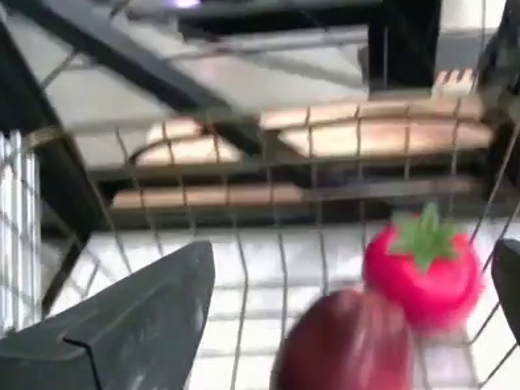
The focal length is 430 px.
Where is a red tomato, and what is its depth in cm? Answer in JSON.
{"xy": [436, 292], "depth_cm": 22.7}
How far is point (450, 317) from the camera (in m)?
0.23
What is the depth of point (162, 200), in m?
0.34
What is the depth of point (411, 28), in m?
0.54
